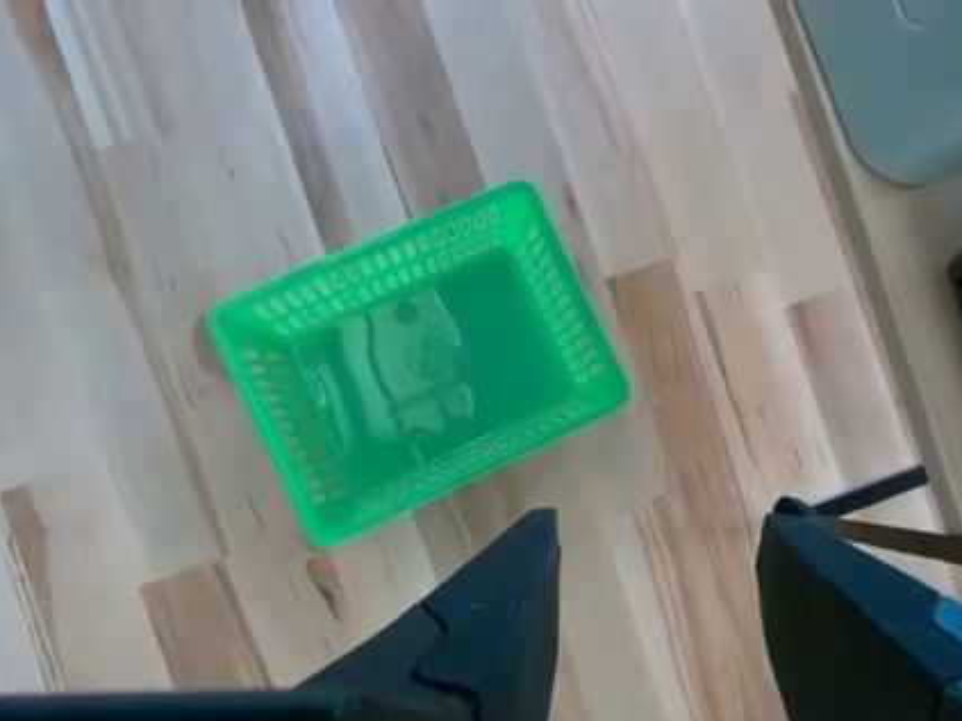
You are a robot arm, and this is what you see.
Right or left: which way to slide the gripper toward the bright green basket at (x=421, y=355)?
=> left
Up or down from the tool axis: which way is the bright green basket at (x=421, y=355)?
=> down
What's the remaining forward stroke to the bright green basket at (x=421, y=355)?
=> 0.268 m
